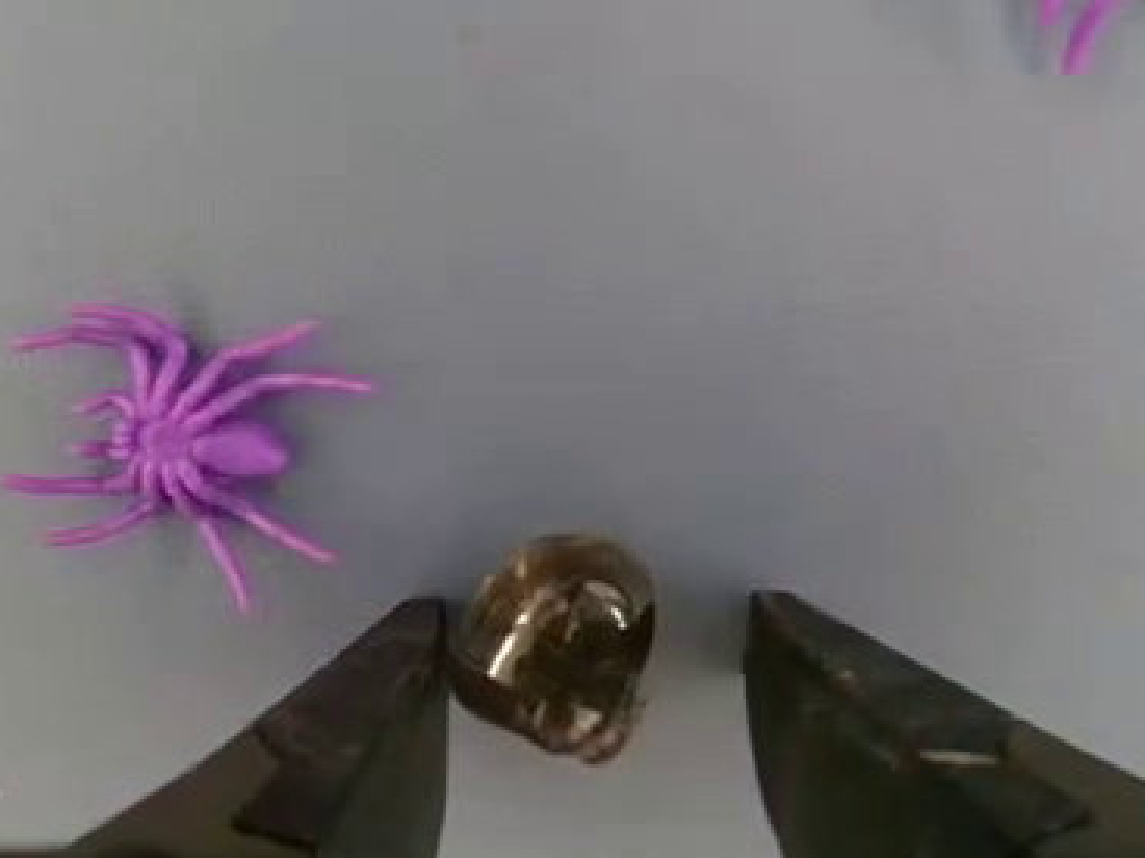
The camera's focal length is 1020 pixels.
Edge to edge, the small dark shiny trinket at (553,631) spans 1.8 centimetres.
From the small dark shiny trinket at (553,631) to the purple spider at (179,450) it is 4.0 centimetres.
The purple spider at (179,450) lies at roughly 9.7 centimetres from the camera.
